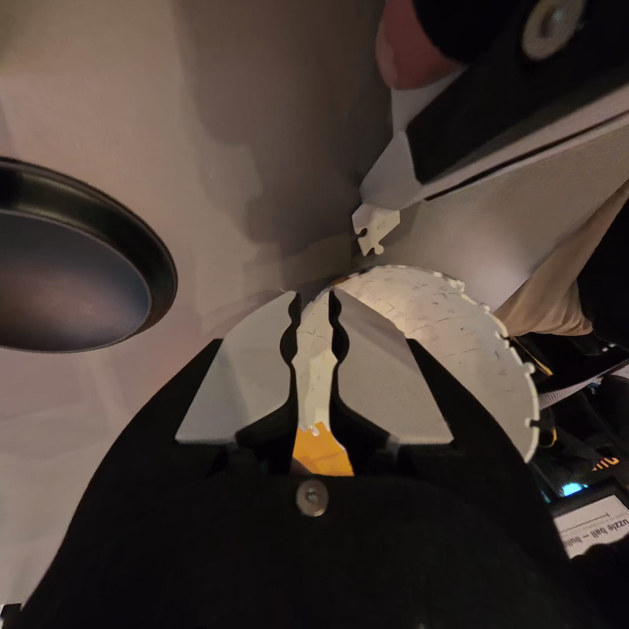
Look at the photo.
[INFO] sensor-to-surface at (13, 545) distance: 32.0 cm.
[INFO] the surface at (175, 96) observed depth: 8.4 cm.
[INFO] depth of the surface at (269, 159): 10.6 cm.
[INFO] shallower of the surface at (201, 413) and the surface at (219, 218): The surface at (201, 413).
